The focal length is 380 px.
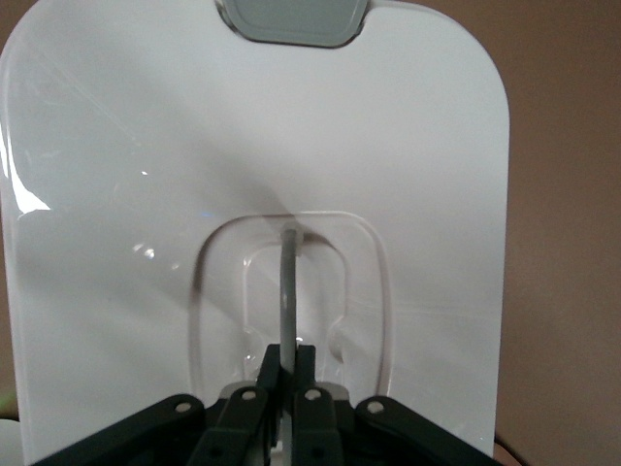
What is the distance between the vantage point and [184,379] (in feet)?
0.57

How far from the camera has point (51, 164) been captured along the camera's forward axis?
15.2 cm

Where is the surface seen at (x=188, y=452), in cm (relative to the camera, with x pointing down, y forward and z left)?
(6.2, 10.7, 3.6)

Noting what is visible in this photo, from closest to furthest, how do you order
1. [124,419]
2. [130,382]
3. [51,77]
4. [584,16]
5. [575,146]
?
[124,419] → [51,77] → [130,382] → [584,16] → [575,146]

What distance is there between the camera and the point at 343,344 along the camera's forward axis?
0.608ft

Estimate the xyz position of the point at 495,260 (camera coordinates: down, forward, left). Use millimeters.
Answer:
(12, 195, -95)

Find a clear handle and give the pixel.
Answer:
(287, 291)

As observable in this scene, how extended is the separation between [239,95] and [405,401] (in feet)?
0.55

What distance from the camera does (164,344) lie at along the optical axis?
170 millimetres

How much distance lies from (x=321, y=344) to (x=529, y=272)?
360 millimetres

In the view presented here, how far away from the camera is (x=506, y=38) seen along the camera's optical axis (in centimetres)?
37.2

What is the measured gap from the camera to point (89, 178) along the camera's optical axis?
156 millimetres

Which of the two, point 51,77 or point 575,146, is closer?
point 51,77

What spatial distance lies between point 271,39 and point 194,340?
0.14m

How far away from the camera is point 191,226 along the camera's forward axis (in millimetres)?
168

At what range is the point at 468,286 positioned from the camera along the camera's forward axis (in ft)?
0.64

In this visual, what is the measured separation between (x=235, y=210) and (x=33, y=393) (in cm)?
11.7

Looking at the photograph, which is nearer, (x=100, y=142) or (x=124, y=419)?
(x=124, y=419)
